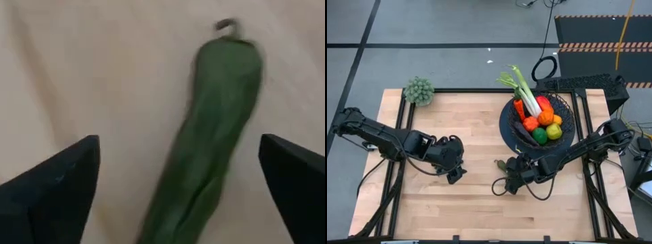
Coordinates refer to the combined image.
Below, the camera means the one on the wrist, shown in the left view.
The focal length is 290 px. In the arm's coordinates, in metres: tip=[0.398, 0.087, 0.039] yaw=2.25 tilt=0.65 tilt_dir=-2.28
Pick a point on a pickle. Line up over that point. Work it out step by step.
Pickle: pixel (208, 135)
Spot straight below the gripper: (181, 150)
Gap right in the picture: about 0.013 m
Gap up in the picture: about 0.006 m
Picture right, in the arm's axes = (cos(yaw), sin(yaw)) = (cos(2.25), sin(2.25)) = (-0.628, 0.778)
Picture up, in the arm's axes = (-sin(yaw), cos(yaw)) = (-0.778, -0.628)
Move = gap right * picture right + gap up * picture up = 0.013 * (-0.628, 0.778) + 0.006 * (-0.778, -0.628) = (-0.013, 0.006) m
Target = tip + move = (0.398, 0.087) + (-0.013, 0.006) = (0.385, 0.093) m
Distance to move = sqrt((-0.013)^2 + 0.006^2) = 0.014 m
Already lined up (within 0.02 m)? 0.014 < 0.02, so yes
